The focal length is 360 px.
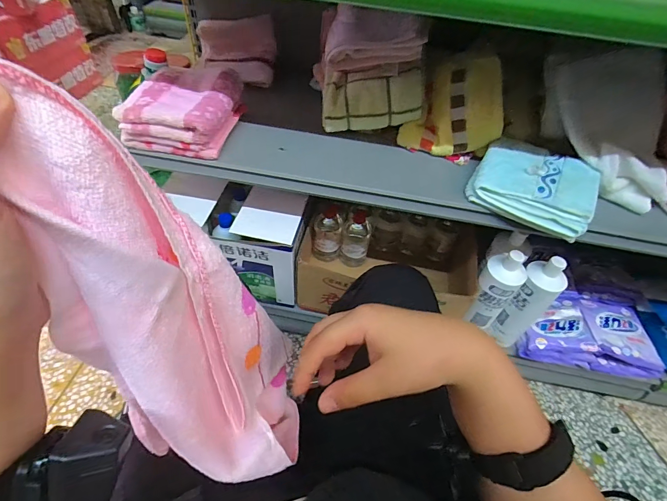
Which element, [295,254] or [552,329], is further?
[552,329]

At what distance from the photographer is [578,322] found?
0.841 metres

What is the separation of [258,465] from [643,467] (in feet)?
3.339

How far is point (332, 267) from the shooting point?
1004 mm

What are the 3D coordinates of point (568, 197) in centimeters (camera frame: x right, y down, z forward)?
(36.2, -8.2, 55.1)

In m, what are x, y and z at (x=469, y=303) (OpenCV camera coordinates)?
(0.282, 0.110, 0.744)

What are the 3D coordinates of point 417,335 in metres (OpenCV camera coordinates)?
(0.059, 0.060, 0.251)

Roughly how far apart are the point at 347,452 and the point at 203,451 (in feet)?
0.574

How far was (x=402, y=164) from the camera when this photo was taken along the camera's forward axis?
0.635 metres

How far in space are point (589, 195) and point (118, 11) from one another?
276.4 cm

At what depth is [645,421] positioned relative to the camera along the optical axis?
92.5cm

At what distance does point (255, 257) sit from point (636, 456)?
102.2 centimetres

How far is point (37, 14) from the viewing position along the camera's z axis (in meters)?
1.448

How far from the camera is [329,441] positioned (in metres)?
0.402

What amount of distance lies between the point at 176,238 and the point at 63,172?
7.2 centimetres

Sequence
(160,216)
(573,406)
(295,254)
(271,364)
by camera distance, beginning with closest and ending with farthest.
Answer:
(160,216) → (271,364) → (295,254) → (573,406)

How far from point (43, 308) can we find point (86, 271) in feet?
0.083

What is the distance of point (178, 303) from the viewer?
0.757 ft

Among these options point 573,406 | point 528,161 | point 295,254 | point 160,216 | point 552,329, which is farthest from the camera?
point 573,406

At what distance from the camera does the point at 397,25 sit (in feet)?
1.831

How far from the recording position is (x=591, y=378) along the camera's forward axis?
2.830ft

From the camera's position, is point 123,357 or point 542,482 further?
point 542,482
